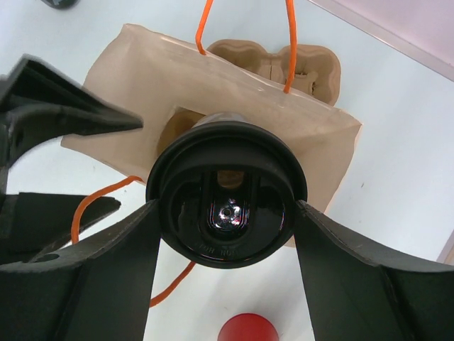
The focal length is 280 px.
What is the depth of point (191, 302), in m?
0.474
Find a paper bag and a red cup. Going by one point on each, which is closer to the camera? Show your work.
Paper bag: at (140, 82), depth ≈ 27.7 cm
Red cup: at (245, 327), depth ≈ 43.3 cm
Depths: 27.7 < 43.3
Closer: paper bag
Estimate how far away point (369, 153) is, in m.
0.477
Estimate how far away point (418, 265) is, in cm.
6.2
